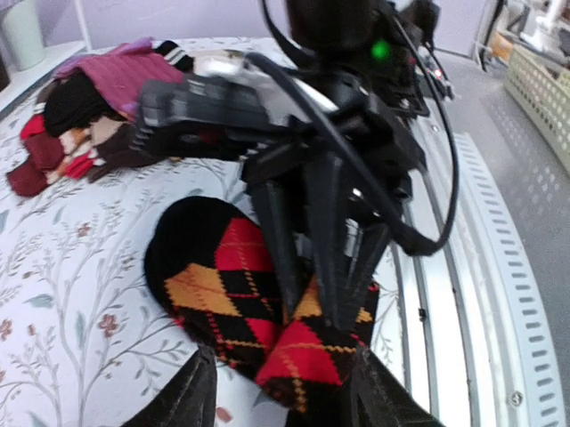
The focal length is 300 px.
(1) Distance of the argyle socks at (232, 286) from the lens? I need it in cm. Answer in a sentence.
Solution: The distance between the camera and the argyle socks at (232, 286) comes out to 17.5cm.
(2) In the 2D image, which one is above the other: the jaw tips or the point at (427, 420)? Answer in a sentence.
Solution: The jaw tips appear above the point at (427, 420) in the 2D image.
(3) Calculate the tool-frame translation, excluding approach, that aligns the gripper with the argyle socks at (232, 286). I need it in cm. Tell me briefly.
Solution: Shift 3.0cm left and 3.0cm down.
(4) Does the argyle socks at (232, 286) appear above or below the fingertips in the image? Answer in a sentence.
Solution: In the image, the argyle socks at (232, 286) is above the fingertips.
